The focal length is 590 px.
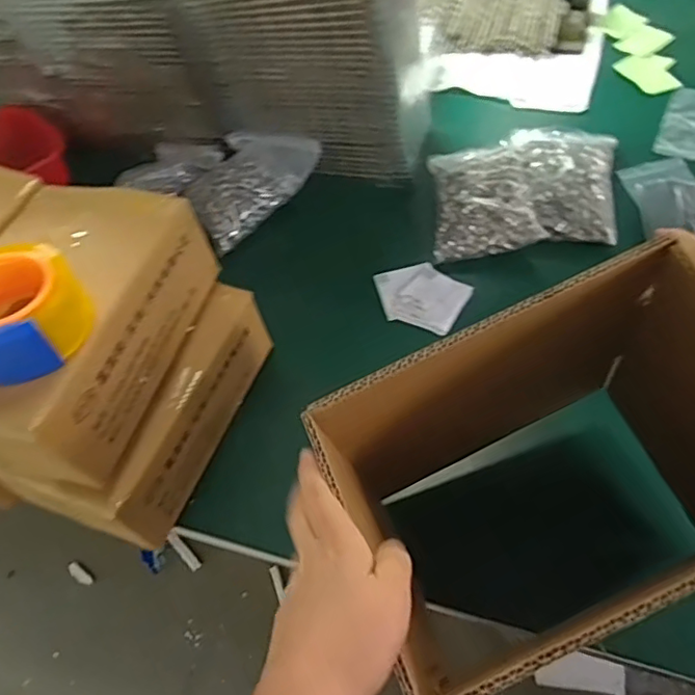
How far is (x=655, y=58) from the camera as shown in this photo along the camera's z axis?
1.036m

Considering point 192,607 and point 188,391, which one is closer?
point 188,391

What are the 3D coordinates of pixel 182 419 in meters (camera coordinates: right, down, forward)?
(-0.162, 0.069, 0.607)

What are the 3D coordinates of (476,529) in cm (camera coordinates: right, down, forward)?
(15.7, 21.7, 72.2)

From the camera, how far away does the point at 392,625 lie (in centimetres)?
27.6

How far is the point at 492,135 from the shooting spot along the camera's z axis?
3.304 ft

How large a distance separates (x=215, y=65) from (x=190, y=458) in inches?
22.90

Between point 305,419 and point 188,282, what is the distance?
309 millimetres

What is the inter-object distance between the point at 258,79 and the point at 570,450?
66.8cm

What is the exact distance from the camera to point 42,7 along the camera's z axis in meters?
0.850

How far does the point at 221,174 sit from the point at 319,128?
0.162 metres

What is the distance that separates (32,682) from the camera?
133.6cm

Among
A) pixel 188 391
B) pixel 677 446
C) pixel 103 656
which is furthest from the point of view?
pixel 103 656

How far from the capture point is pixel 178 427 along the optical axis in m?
0.604

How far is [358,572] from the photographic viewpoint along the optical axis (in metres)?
0.293

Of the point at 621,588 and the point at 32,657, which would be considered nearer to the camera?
the point at 621,588

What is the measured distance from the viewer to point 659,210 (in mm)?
817

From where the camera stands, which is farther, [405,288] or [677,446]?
[405,288]

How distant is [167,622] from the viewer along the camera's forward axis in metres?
1.372

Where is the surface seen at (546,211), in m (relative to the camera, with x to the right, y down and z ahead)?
(0.281, -0.192, 0.808)

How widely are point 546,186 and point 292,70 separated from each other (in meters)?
0.399

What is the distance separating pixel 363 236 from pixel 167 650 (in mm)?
988

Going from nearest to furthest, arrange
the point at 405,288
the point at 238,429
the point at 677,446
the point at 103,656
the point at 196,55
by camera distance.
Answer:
the point at 677,446, the point at 405,288, the point at 196,55, the point at 238,429, the point at 103,656
